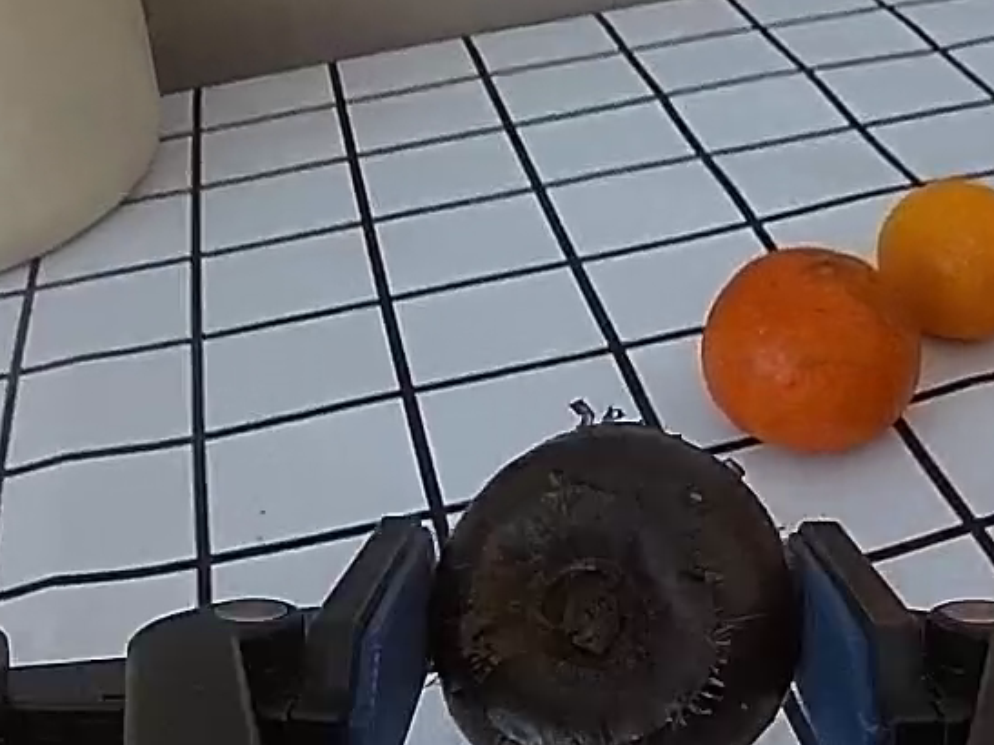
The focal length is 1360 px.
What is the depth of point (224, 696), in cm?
8.7
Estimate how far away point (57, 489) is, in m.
0.273
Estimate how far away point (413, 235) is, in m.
0.354
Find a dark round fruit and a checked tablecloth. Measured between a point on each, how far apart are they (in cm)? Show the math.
Dark round fruit: at (611, 655), depth ≈ 13.1 cm
Checked tablecloth: at (289, 355), depth ≈ 31.1 cm
Gap in the image plane ≈ 7.7 cm
Depth gap = 31.1 − 13.1 = 18.0 cm
Total distance = √(gap in the image plane² + depth gap²) = √(7.7² + 18.0²) = 19.6 cm
